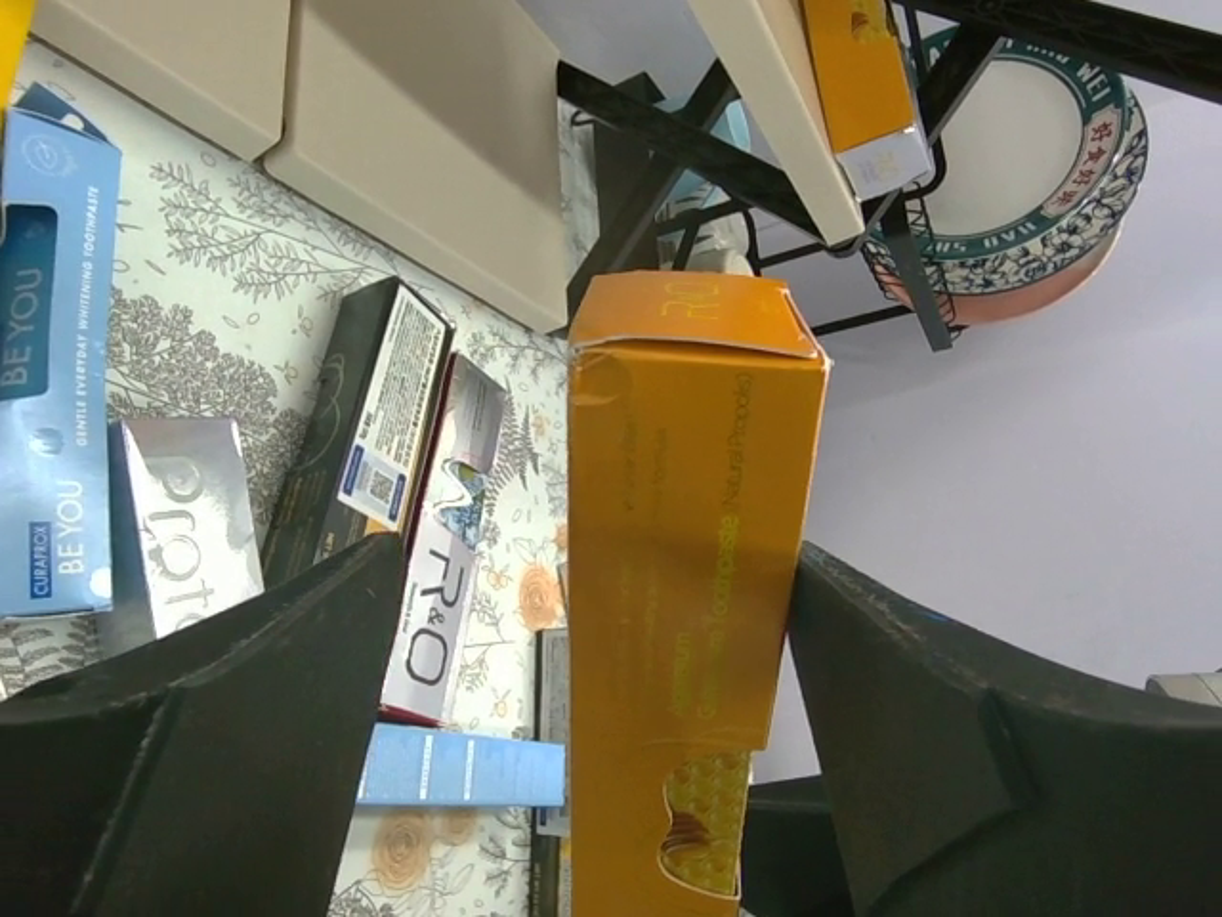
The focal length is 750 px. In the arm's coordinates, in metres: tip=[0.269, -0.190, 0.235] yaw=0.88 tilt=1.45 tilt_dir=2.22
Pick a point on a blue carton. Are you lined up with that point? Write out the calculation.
Blue carton: pixel (62, 167)
Going straight down, the gripper lands at: (27, 648)
Offset right in the image: about -0.054 m (measured parallel to the ground, though from here the point appears right of the landing spot)
Offset up in the image: about 0.141 m
Image right, in the arm's axes = (cos(yaw), sin(yaw)) = (cos(0.88), sin(0.88)) = (0.637, 0.771)
Image up, in the arm's axes = (-sin(yaw), cos(yaw)) = (-0.771, 0.637)
Move = offset right * image right + offset up * image up = -0.054 * (0.637, 0.771) + 0.141 * (-0.771, 0.637) = (-0.143, 0.048) m
Goal = tip + move = (0.269, -0.190) + (-0.143, 0.048) = (0.126, -0.142) m
Distance to move = sqrt((-0.143)^2 + 0.048^2) = 0.151 m
Lined up (within 0.02 m)? 0.151 >= 0.02, so no
